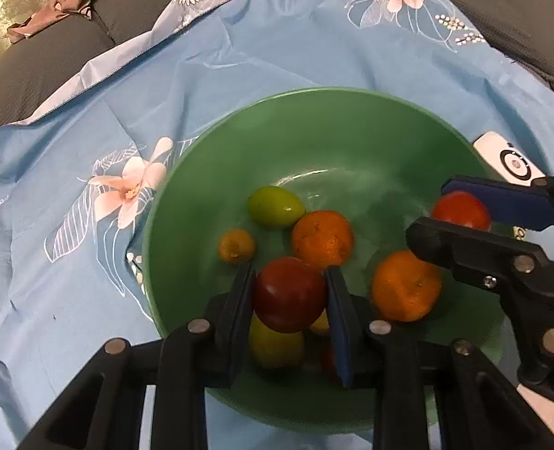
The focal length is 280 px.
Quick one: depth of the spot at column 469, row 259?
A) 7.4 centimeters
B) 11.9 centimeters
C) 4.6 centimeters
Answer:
A
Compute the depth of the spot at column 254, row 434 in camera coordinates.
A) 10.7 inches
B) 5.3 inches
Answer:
B
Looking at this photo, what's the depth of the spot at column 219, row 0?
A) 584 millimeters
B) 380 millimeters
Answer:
B
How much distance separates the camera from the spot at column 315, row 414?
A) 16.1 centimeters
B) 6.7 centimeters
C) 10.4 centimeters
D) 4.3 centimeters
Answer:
C
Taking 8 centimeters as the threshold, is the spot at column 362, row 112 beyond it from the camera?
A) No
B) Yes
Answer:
B
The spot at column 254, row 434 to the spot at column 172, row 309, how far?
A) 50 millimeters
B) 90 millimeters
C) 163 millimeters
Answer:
B
